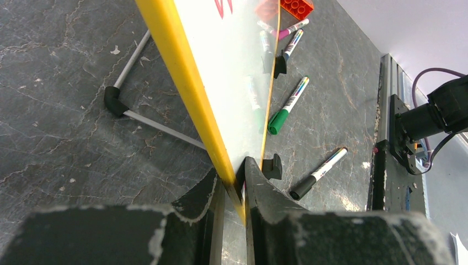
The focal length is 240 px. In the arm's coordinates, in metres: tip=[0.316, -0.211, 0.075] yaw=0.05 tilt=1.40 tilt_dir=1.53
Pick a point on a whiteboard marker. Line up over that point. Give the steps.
Whiteboard marker: pixel (301, 190)
Going straight down, the gripper lands at: (234, 162)
Gap right in the image ≈ 0.121 m
Gap up in the image ≈ 0.015 m (measured parallel to the ground, though from here the point appears below the landing spot)
Image right, in the arm's axes = (cos(yaw), sin(yaw)) = (cos(0.05), sin(0.05)) = (0.999, 0.050)
Image up, in the arm's axes = (-sin(yaw), cos(yaw)) = (-0.050, 0.999)
Move = gap right · image right + gap up · image up = 0.121 · (0.999, 0.050) + 0.015 · (-0.050, 0.999) = (0.120, 0.021) m
Target = tip + move = (0.316, -0.211) + (0.120, 0.021) = (0.436, -0.190) m
Length of the move = √(0.120² + 0.021²) = 0.122 m
Lined up already (within 0.02 m)? 0.122 ≥ 0.02, so no
